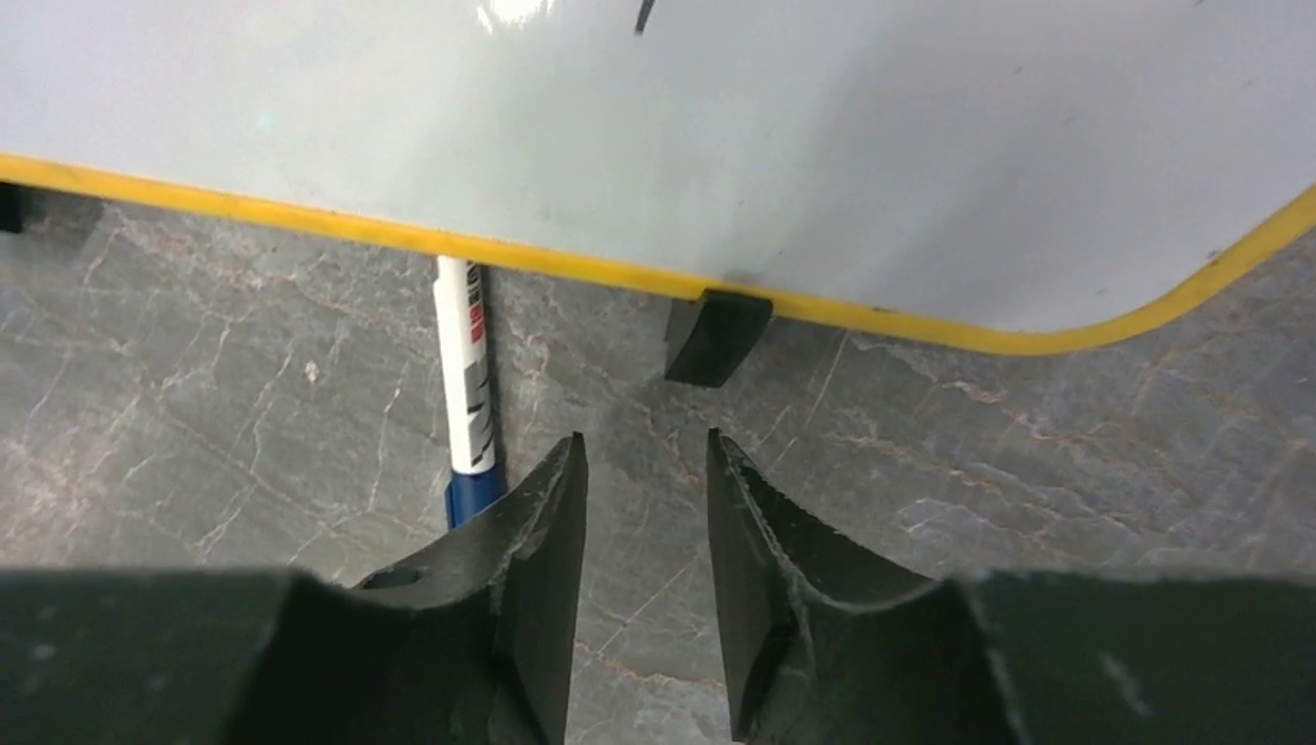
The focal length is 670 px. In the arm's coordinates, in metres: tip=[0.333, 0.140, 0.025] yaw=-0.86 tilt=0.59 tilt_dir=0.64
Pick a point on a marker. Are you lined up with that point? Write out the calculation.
Marker: pixel (472, 492)
Going straight down, the gripper lands at: (645, 422)
Offset right in the picture ~ -0.042 m
Offset up in the picture ~ -0.014 m
Picture right, in the arm's axes = (cos(yaw), sin(yaw)) = (cos(-0.86), sin(-0.86)) = (0.652, -0.758)
Picture up, in the arm's axes = (-sin(yaw), cos(yaw)) = (0.758, 0.652)
Move = offset right * picture right + offset up * picture up = -0.042 * (0.652, -0.758) + (-0.014) * (0.758, 0.652) = (-0.038, 0.023) m
Goal = tip + move = (0.333, 0.140) + (-0.038, 0.023) = (0.295, 0.163) m
Distance to move = sqrt((-0.038)**2 + 0.023**2) = 0.044 m
Lined up (within 0.02 m)? 0.044 >= 0.02, so no
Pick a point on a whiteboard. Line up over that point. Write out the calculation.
Whiteboard: pixel (935, 190)
Going straight down, the gripper lands at: (645, 422)
Offset right in the picture ~ 0.051 m
Offset up in the picture ~ 0.056 m
Picture right, in the arm's axes = (cos(yaw), sin(yaw)) = (cos(-0.86), sin(-0.86)) = (0.652, -0.758)
Picture up, in the arm's axes = (-sin(yaw), cos(yaw)) = (0.758, 0.652)
Move = offset right * picture right + offset up * picture up = 0.051 * (0.652, -0.758) + 0.056 * (0.758, 0.652) = (0.076, -0.002) m
Goal = tip + move = (0.333, 0.140) + (0.076, -0.002) = (0.409, 0.138) m
Distance to move = sqrt(0.076**2 + (-0.002)**2) = 0.076 m
Lined up before moving (within 0.02 m)? 0.076 >= 0.02, so no
